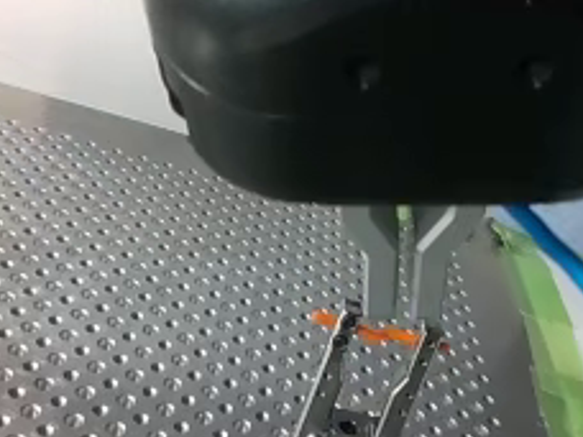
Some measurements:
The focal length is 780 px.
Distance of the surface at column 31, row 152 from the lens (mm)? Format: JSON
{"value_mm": 593}
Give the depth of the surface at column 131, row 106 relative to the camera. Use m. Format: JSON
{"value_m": 1.129}
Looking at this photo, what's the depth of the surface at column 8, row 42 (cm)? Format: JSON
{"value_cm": 111.2}
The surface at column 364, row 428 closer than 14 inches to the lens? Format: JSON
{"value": true}
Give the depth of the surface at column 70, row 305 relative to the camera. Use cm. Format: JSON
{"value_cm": 45.1}
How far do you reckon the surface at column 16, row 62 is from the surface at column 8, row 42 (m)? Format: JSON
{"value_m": 0.028}
